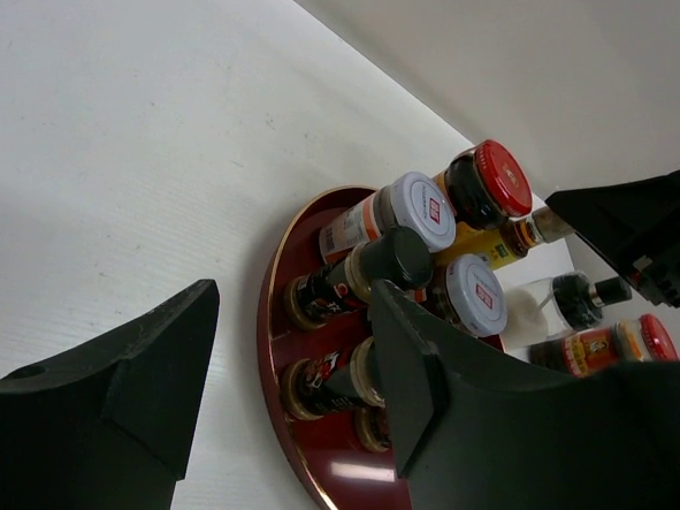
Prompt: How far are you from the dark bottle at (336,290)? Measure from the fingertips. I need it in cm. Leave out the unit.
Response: 14.1

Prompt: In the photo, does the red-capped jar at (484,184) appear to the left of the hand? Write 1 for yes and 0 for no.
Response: 0

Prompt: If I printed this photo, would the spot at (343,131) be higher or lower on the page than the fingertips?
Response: higher

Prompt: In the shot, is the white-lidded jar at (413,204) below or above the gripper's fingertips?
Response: above

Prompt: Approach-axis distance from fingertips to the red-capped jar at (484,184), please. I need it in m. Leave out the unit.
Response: 0.158

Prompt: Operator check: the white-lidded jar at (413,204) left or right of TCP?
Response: right

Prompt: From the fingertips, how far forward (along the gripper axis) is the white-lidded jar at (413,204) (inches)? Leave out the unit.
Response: 5.3

